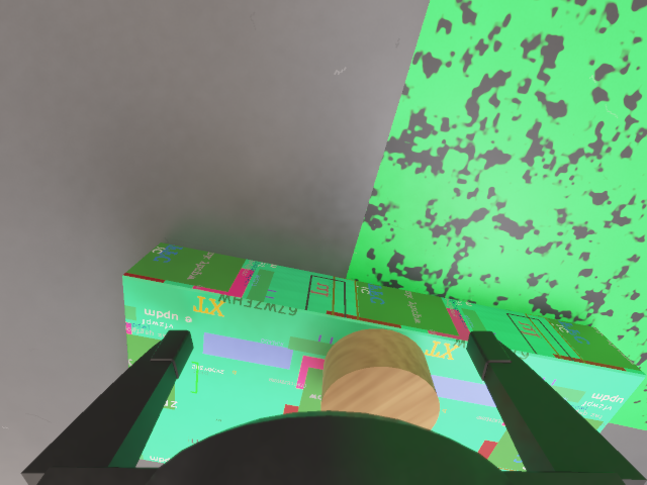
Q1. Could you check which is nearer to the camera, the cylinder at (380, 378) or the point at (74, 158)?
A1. cylinder at (380, 378)

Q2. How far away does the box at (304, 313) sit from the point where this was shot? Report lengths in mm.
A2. 140

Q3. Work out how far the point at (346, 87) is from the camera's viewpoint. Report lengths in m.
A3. 0.134

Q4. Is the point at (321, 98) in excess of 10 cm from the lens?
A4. yes

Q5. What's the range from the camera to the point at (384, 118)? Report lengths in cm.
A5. 13.9

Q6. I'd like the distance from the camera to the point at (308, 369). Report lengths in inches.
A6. 6.0

